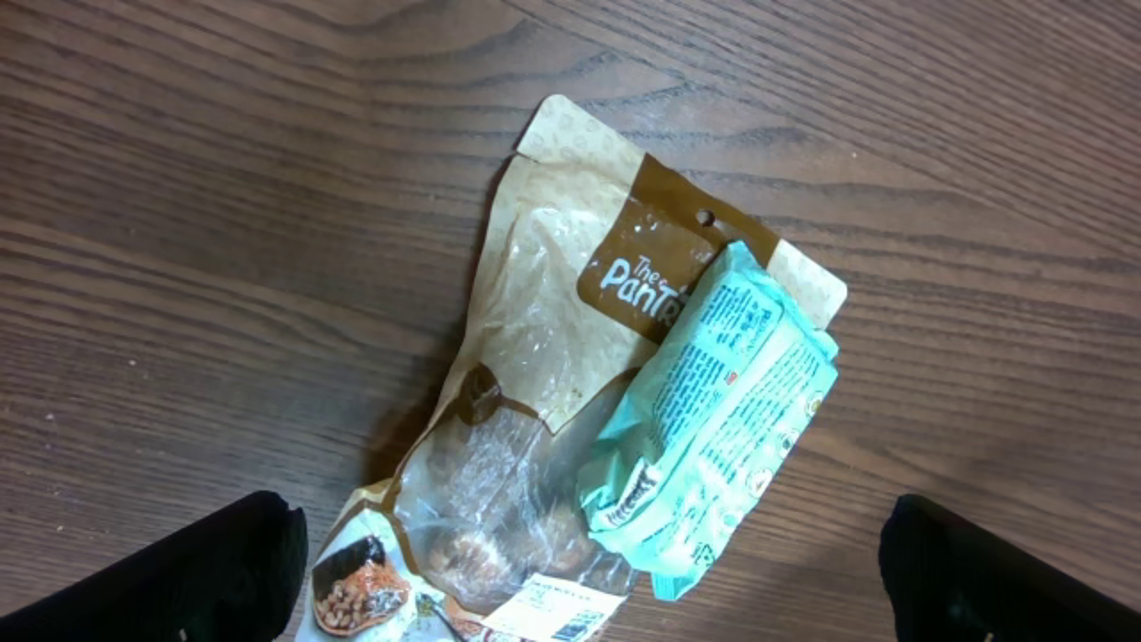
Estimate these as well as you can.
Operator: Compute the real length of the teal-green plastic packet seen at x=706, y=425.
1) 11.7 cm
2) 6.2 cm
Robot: 1
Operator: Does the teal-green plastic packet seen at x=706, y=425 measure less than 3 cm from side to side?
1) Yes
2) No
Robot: 2
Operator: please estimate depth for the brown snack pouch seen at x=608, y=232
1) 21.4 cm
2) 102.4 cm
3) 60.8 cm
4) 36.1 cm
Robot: 1
